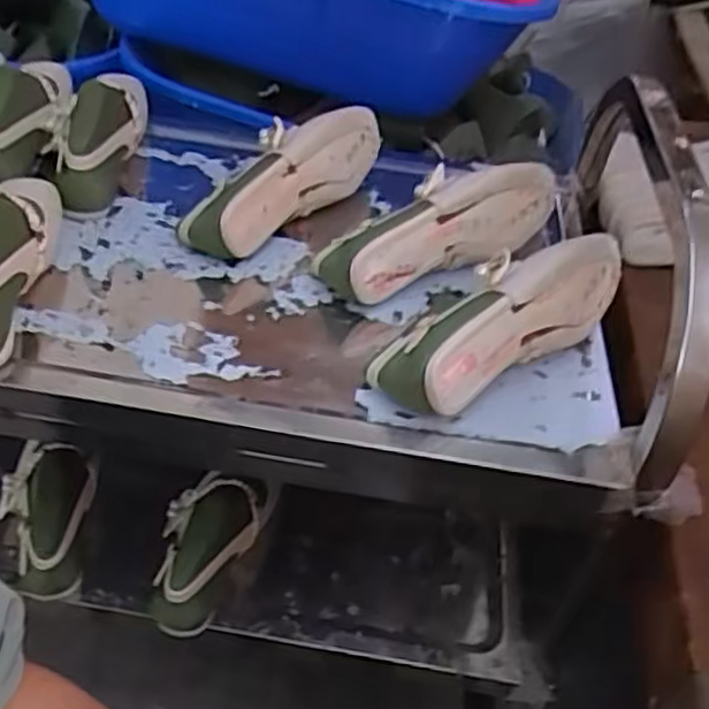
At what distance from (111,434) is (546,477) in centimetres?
31.3

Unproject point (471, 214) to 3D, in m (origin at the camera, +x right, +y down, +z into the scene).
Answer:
(0.100, -0.120, 0.690)

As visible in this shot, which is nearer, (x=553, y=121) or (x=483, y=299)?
(x=483, y=299)

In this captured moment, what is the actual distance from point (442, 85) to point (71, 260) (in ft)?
1.665

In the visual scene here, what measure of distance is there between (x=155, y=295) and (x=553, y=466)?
1.164 feet

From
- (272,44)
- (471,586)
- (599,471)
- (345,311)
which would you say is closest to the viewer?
(599,471)

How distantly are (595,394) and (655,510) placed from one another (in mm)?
106

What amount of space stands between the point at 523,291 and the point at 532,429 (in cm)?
10.1

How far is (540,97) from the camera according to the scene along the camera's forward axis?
123.0 centimetres

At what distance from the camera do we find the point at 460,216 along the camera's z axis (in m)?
0.684

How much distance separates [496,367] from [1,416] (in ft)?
1.216

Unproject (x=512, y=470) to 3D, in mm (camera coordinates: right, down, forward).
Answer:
(109, 80, 551)

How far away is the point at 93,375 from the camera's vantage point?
577 millimetres

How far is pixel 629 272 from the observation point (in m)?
0.789

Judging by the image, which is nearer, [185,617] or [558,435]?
[558,435]

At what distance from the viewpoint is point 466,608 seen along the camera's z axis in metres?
0.775

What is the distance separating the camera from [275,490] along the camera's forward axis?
80.2cm

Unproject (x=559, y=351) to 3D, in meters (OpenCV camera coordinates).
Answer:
(0.163, -0.002, 0.639)

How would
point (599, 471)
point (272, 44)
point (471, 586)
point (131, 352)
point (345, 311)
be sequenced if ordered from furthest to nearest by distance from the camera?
point (272, 44), point (471, 586), point (345, 311), point (131, 352), point (599, 471)

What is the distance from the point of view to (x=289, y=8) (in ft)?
2.940

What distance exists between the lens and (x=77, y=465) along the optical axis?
31.27 inches

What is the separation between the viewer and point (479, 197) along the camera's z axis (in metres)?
0.694

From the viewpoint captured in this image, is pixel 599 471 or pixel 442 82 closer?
pixel 599 471
